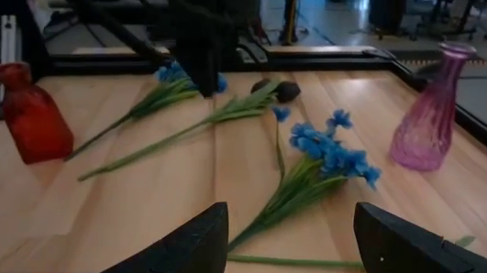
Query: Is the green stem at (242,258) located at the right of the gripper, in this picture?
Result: No.
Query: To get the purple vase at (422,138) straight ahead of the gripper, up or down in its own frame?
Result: Down.
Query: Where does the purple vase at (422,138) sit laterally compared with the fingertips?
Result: Right by 17.7 centimeters.
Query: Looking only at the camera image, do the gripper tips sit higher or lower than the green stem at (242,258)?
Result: Higher.
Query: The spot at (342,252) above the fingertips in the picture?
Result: No.
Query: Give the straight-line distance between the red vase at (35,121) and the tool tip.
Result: 37.2 centimeters.
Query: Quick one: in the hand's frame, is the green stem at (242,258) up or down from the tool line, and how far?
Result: Down by 11.7 centimeters.
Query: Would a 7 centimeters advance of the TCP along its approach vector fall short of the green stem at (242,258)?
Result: Yes.
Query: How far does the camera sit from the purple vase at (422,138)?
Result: 35.9 centimeters.
